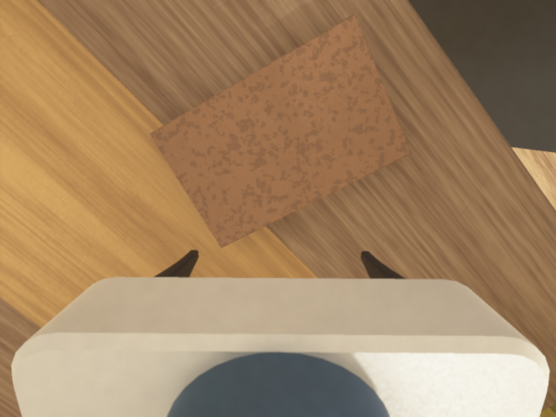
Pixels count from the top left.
Q: I need to point straight at the box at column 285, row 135. How much left/right, how much up/down?
[A] right 0.3 centimetres; up 5.7 centimetres [B] right 0.3 centimetres; down 5.7 centimetres
A: A
Q: I need to point straight at the point at column 325, row 0. How much left/right, how much up/down?
[A] right 2.9 centimetres; down 13.9 centimetres [B] right 2.9 centimetres; up 13.9 centimetres [C] left 2.9 centimetres; up 13.9 centimetres [D] left 2.9 centimetres; down 13.9 centimetres
A: B
Q: I need to point straight at the point at column 181, row 176. How much left/right, how much up/down?
[A] right 6.5 centimetres; up 3.0 centimetres [B] left 6.5 centimetres; up 3.0 centimetres [C] right 6.5 centimetres; down 3.0 centimetres [D] left 6.5 centimetres; down 3.0 centimetres
A: B
